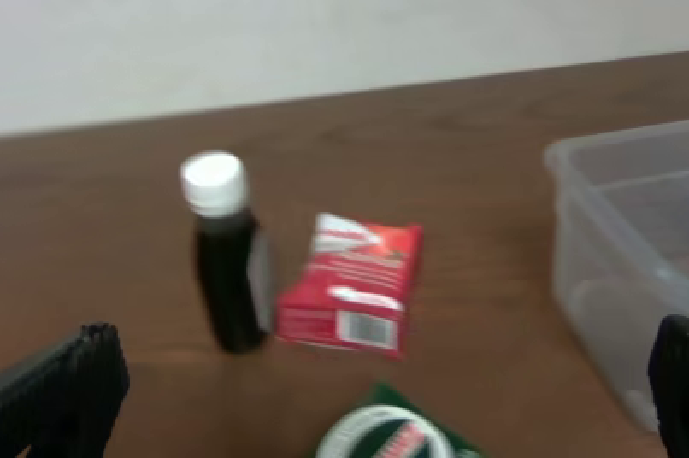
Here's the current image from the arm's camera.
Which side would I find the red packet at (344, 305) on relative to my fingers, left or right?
left
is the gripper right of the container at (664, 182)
no
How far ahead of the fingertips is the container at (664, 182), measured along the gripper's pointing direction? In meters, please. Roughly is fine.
about 0.22 meters
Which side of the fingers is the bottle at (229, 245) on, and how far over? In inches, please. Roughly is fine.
left 3 inches
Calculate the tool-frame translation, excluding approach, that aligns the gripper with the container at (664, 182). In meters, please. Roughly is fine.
right 0.18 meters, down 0.09 meters
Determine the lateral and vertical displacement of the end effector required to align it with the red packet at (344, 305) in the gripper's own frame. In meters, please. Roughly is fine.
left 0.02 meters, down 0.14 meters
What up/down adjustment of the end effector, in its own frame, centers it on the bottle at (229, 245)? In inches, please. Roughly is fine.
down 4 inches
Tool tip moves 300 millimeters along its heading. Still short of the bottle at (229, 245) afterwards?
no
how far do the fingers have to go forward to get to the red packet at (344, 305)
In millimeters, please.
about 164 millimeters
